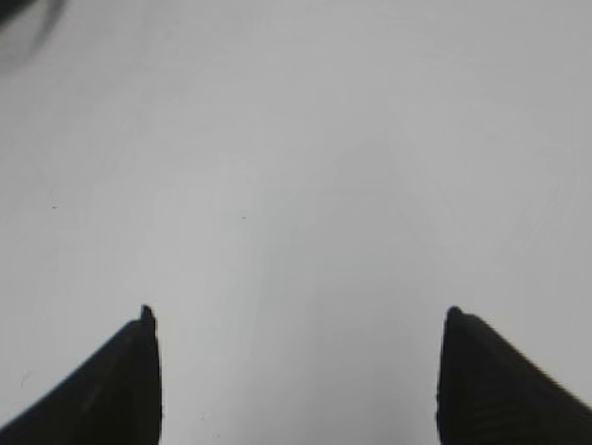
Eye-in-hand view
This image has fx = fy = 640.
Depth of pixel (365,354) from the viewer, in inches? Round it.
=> 14 inches
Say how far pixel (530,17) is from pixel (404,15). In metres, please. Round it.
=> 0.11 metres
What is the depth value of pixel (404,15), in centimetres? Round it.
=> 52 centimetres
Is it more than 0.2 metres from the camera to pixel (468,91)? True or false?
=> True
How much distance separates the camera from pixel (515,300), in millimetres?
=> 381 millimetres
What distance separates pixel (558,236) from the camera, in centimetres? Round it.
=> 41 centimetres
